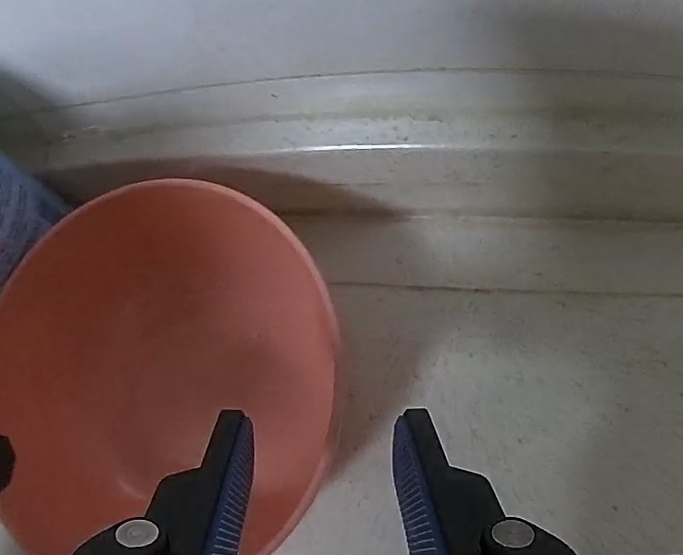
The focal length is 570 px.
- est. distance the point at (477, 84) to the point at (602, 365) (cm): 10.0
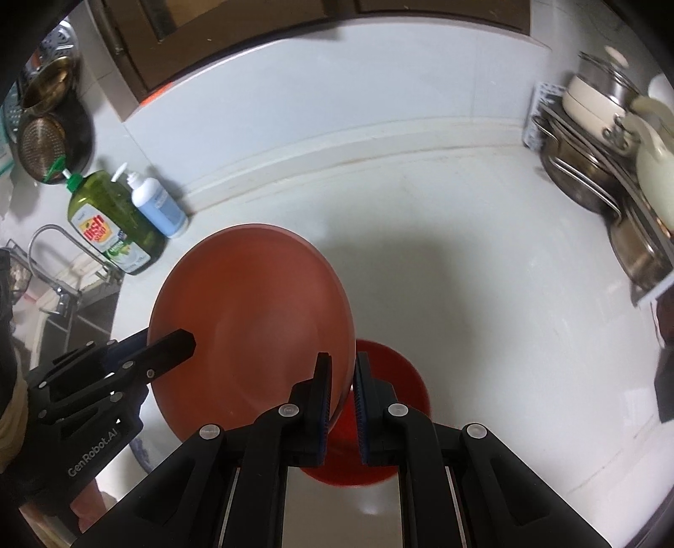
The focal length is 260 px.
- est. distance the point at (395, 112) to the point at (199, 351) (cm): 42.5
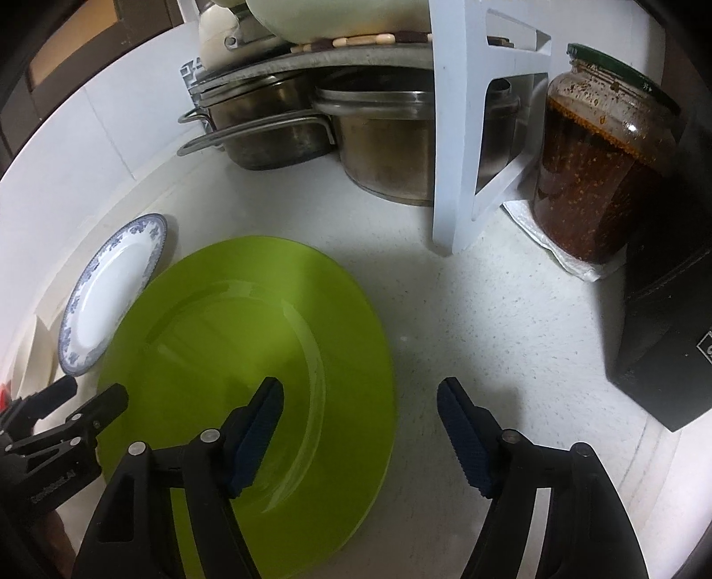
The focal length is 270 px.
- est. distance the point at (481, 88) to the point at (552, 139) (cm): 8.5
